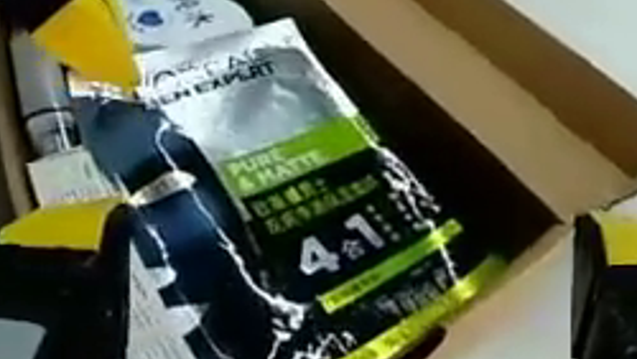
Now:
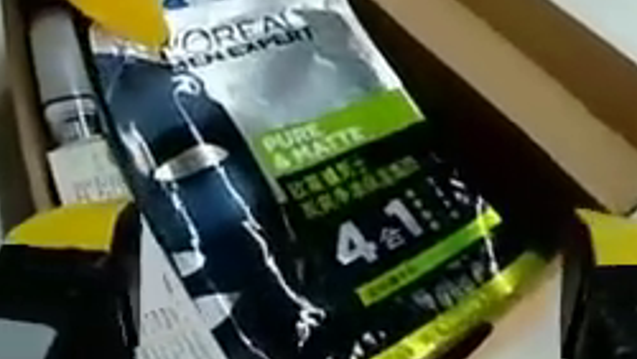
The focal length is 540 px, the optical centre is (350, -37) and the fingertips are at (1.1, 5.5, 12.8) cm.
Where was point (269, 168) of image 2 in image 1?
[235, 190]
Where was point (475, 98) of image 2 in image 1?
[440, 113]
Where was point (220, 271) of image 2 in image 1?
[190, 285]
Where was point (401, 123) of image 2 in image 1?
[358, 146]
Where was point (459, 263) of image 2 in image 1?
[422, 270]
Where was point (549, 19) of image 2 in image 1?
[520, 31]
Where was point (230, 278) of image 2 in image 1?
[200, 291]
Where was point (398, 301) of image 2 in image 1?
[362, 307]
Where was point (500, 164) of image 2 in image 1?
[465, 176]
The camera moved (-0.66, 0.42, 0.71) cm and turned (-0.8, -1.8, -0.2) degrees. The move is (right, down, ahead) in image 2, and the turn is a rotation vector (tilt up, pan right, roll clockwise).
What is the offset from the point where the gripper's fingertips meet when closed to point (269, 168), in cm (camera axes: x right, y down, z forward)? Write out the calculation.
In image 1: (235, 190)
Lens distortion: too large to triangulate
Depth by eye ~ 17.4 cm
Right of the camera ~ -2.8 cm
Down from the camera ~ 7.0 cm
Offset = (right, down, depth) - fingertips = (-2.8, 7.0, 17.4) - (1.1, 5.5, 12.8) = (-3.9, 1.5, 4.6) cm
If I closed now, would that point be between the fingertips? no
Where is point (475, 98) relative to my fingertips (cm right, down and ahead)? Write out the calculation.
In image 1: (440, 113)
Lens distortion: too large to triangulate
Depth by eye ~ 19.5 cm
Right of the camera ~ 4.7 cm
Down from the camera ~ 5.1 cm
Offset = (right, down, depth) - fingertips = (4.7, 5.1, 19.5) - (1.1, 5.5, 12.8) = (3.6, -0.4, 6.7) cm
If I closed now, would that point be between the fingertips? no
